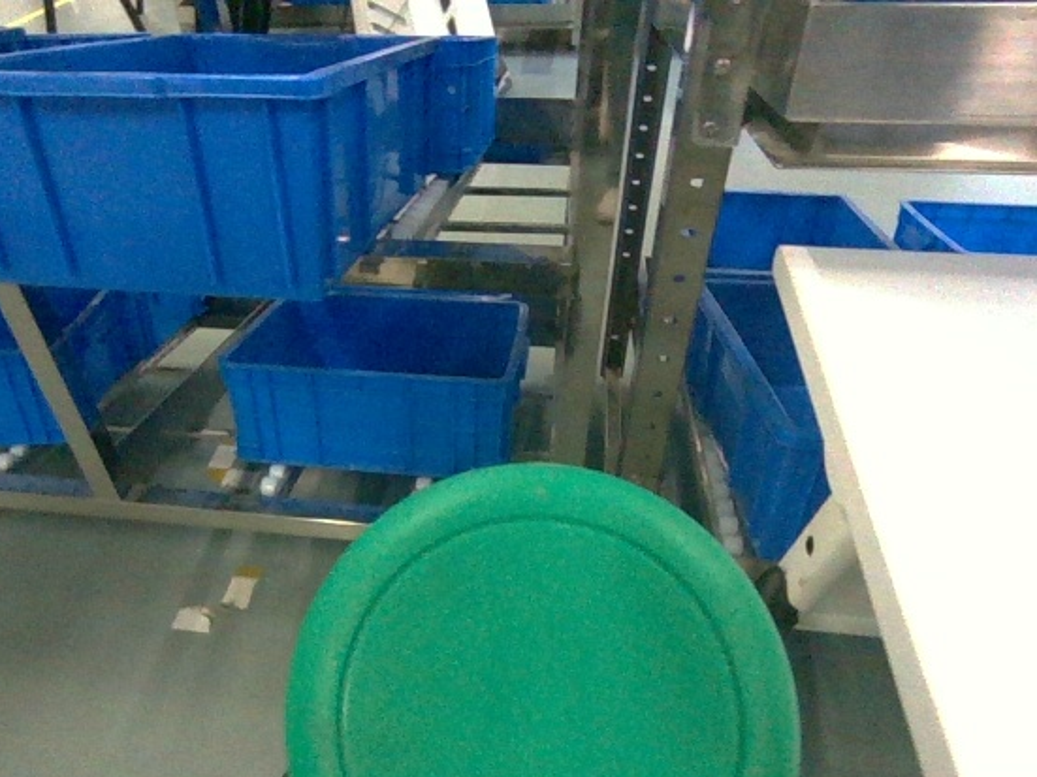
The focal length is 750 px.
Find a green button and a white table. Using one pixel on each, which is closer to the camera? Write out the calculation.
Green button: at (544, 697), depth: about 6.6 cm
White table: at (945, 488), depth: about 41.6 cm
Compare the depths: 6.6 < 41.6
Answer: green button
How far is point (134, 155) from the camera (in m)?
0.575
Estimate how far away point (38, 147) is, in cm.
58.4
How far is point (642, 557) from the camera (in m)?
0.066
